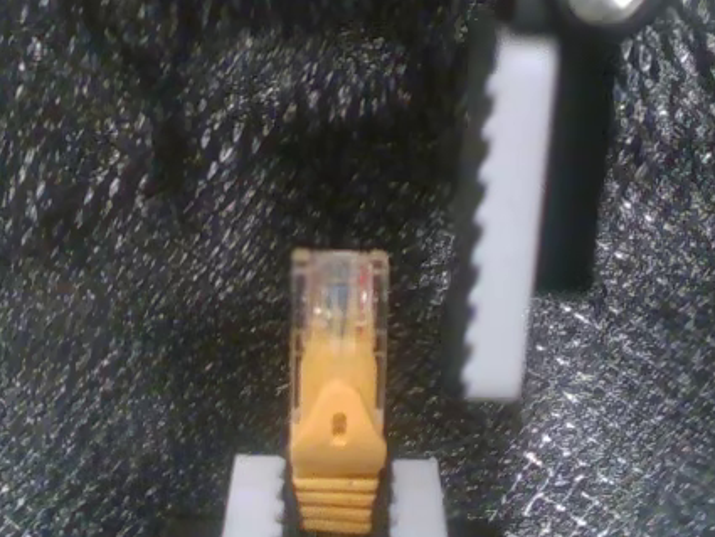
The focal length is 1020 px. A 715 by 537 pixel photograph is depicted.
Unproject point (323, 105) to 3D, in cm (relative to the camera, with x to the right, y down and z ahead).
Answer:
(-1.3, -6.4, 40.3)

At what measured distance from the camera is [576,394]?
15.24 inches

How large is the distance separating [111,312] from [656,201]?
21.5 cm

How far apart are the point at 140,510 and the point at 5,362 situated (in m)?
0.080

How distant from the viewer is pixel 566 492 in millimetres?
384

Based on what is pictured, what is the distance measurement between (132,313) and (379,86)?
0.132m

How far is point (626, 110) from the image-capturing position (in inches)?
15.52

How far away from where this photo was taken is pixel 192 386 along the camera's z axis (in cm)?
39.8

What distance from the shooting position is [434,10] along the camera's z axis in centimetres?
40.2

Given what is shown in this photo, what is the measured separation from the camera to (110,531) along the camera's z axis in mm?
397

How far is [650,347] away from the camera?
1.268 ft

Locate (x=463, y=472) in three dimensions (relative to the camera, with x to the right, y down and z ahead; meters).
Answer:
(0.040, 0.077, 0.388)

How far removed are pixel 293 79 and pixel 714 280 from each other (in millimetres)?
178

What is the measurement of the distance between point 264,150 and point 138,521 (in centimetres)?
15.2

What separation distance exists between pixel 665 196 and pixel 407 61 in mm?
111

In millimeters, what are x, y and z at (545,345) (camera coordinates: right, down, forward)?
(71, 29, 389)

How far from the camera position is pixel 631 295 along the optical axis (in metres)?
0.388

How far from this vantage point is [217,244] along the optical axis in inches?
15.82
